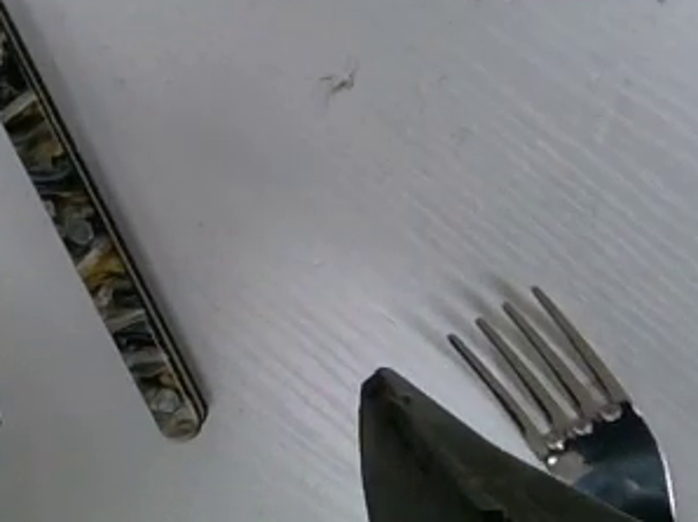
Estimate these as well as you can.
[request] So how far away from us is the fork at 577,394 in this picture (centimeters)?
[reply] 21.5 centimeters
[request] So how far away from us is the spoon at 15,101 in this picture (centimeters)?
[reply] 20.3 centimeters
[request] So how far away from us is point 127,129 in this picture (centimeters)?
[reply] 21.1 centimeters
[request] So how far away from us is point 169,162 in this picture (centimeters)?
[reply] 21.2 centimeters
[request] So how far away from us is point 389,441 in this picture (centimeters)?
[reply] 12.7 centimeters
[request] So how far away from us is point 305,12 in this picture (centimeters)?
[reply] 20.1 centimeters
